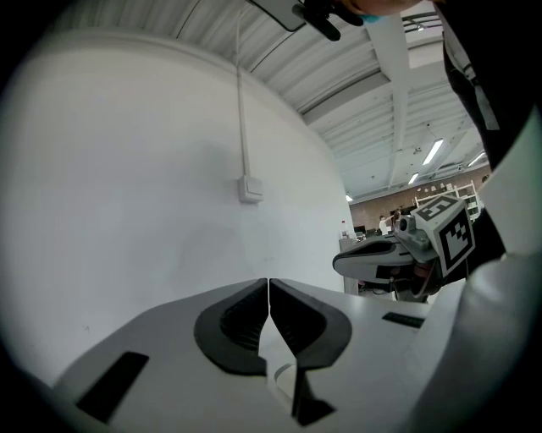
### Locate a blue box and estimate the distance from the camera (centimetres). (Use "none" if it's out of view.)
none

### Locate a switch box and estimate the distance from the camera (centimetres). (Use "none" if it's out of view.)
<249, 189>, 42.5 centimetres

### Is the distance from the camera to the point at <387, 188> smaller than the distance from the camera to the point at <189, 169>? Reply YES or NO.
NO

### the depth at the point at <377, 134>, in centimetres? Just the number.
161.6

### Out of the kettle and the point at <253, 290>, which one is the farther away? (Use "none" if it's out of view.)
none

